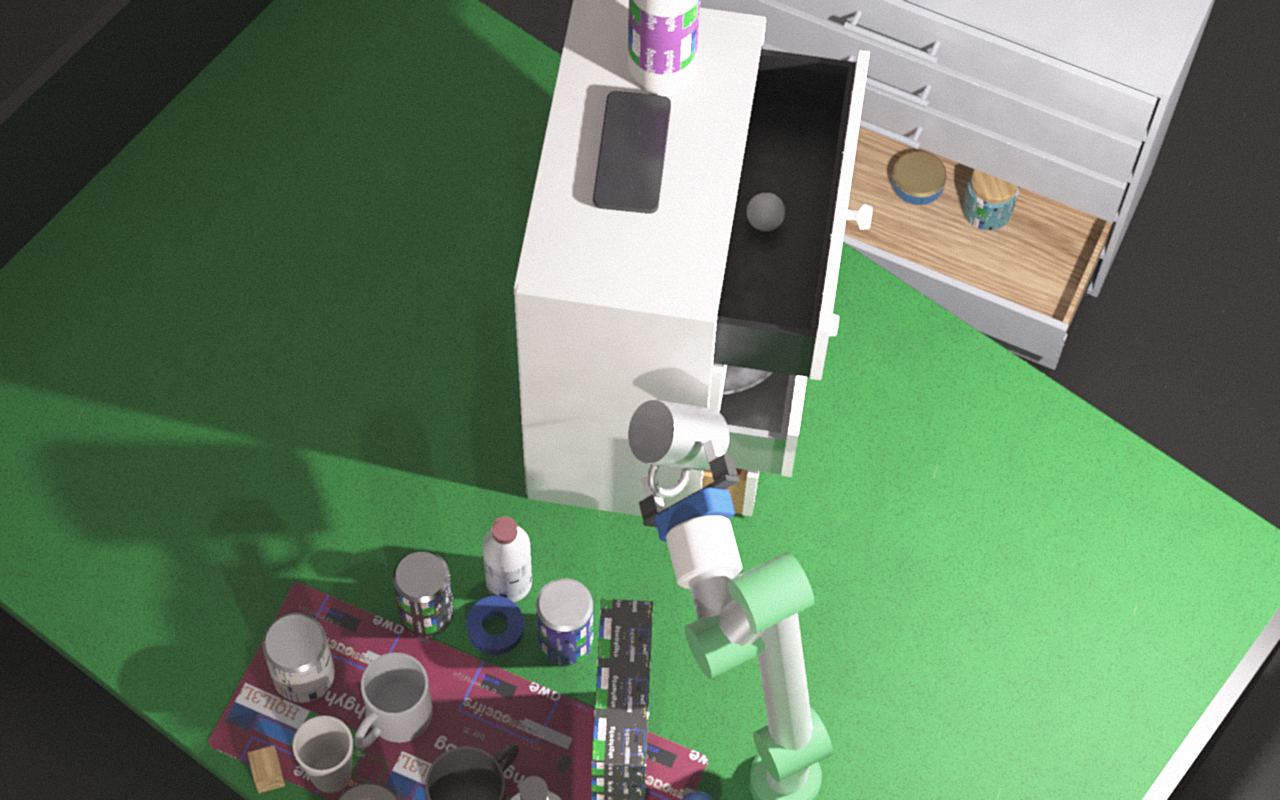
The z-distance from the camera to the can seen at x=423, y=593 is 10 feet.
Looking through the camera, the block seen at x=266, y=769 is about 10 feet away.
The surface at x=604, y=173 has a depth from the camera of 9 feet.
